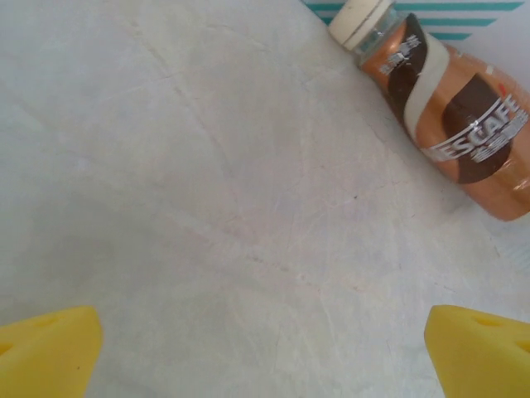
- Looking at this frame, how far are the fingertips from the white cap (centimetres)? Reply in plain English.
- The white cap is 16 centimetres away.
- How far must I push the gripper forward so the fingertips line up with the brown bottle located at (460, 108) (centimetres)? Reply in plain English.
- Estimated 10 centimetres.
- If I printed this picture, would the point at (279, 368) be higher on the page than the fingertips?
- No.
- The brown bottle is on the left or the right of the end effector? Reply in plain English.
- It's right for the brown bottle.
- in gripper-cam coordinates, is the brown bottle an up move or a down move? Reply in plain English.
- Move up in the image.
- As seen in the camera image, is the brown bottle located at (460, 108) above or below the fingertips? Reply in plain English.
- The brown bottle located at (460, 108) appears above the fingertips in the camera image.
